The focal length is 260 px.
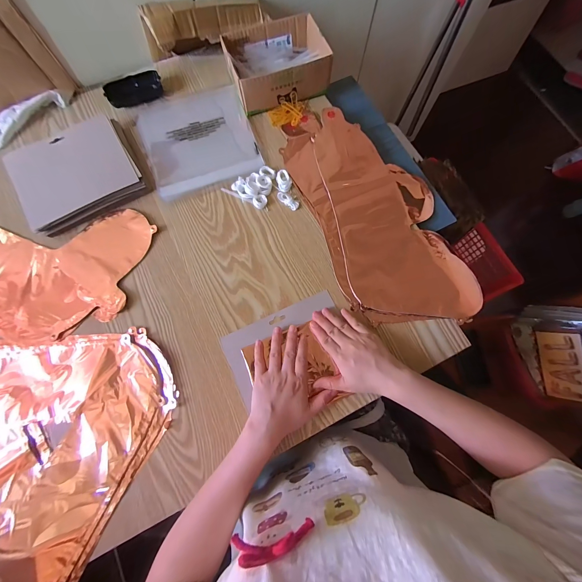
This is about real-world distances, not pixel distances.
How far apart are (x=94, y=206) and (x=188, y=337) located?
11.41 inches

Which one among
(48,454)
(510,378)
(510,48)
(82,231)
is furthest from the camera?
(510,48)

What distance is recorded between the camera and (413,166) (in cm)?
52.8

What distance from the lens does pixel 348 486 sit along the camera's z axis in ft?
0.92

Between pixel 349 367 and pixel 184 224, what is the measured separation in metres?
0.38

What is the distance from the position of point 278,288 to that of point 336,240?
13.4 cm

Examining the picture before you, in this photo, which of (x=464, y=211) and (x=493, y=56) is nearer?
(x=464, y=211)

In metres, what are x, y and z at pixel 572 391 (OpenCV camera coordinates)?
(0.674, 0.241, 0.633)

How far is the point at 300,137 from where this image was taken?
51.1 centimetres

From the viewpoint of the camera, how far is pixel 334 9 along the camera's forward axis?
699 mm

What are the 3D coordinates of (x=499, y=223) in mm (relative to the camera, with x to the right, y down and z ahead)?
(1456, -475, 1845)

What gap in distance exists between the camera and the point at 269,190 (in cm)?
48.8

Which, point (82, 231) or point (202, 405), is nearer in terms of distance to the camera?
point (202, 405)

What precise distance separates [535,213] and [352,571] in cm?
211.6

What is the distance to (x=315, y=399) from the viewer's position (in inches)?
15.30

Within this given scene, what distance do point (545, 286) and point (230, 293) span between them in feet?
6.95

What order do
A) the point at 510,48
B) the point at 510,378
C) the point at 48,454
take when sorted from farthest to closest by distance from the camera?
1. the point at 510,48
2. the point at 510,378
3. the point at 48,454

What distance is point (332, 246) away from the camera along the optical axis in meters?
0.46

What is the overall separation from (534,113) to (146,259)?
2257mm

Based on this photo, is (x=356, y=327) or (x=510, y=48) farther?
(x=510, y=48)

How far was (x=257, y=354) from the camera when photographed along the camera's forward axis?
1.346ft

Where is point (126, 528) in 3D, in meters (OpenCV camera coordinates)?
(-0.229, 0.331, 0.369)

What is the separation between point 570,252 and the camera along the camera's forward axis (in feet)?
4.85
